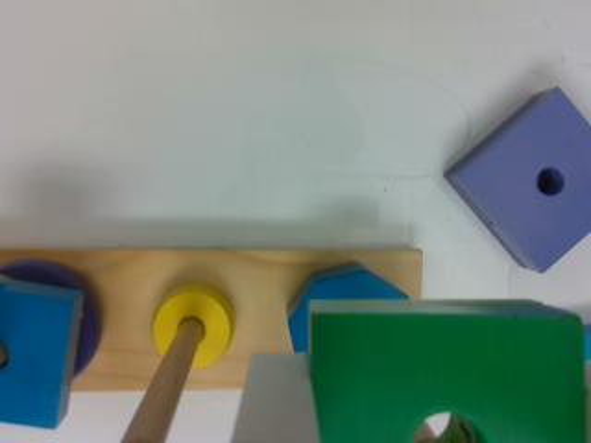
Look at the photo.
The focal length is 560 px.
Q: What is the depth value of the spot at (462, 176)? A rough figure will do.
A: 336 mm.
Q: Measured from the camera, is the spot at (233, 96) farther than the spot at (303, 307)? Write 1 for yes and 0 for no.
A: 1
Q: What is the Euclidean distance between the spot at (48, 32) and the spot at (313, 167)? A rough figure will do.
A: 177 mm.
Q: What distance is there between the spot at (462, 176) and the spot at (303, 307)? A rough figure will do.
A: 281 mm.
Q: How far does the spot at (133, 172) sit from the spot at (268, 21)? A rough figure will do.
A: 124 mm.
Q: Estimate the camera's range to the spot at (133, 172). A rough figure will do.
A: 350 mm.
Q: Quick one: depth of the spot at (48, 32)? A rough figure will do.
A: 340 mm.
